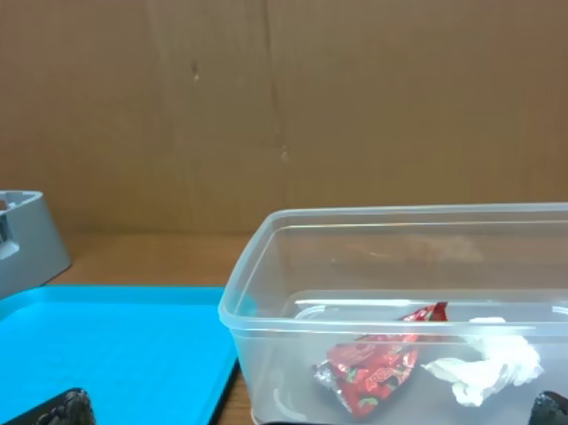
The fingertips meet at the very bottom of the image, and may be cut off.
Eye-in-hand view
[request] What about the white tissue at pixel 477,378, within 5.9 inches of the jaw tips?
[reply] No
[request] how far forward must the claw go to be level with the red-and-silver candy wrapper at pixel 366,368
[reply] 6.0 inches
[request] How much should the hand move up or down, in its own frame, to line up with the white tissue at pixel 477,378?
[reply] 4.5 inches down
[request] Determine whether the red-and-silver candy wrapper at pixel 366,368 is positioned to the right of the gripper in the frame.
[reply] Yes
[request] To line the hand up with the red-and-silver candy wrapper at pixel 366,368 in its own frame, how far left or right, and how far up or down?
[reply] 1.4 inches right; 4.4 inches down
